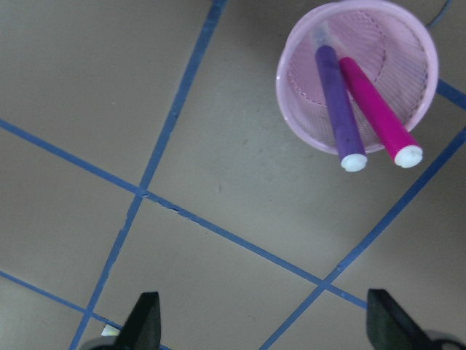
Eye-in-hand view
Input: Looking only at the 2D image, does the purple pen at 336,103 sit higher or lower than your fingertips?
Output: The purple pen at 336,103 is higher in the 2D image.
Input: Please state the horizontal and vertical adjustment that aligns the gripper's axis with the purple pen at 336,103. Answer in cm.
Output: To center the purple pen at 336,103 on the tool axis, the gripper moves 6.4 cm to the right and 10.2 cm up.
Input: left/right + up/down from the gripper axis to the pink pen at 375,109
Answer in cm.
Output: To line the gripper up with the pink pen at 375,109 in its own frame, it should move 8.9 cm to the right and 9.7 cm up.
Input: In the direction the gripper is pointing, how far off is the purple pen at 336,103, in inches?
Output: Roughly 4.1 in.
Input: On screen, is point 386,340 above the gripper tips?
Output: No.
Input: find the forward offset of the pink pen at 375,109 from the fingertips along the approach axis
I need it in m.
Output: About 0.094 m, forward only.
